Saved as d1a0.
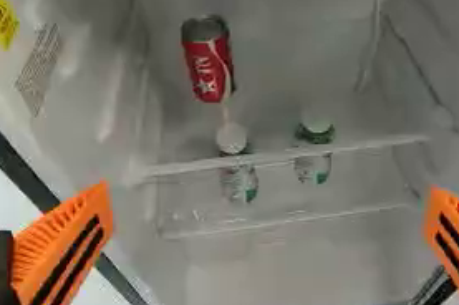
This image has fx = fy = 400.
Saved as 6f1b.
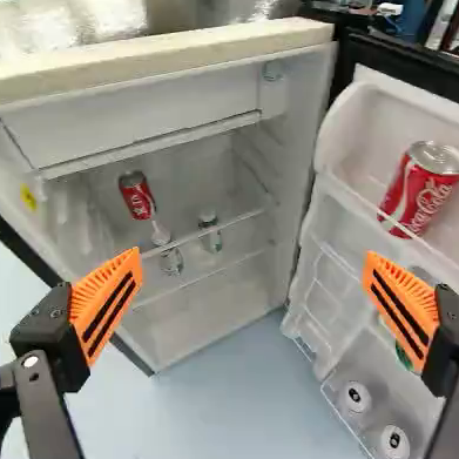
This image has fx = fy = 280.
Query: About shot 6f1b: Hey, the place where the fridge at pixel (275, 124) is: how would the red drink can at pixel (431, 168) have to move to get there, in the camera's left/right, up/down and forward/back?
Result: Left: 133mm, then up: 110mm, then forward: 276mm.
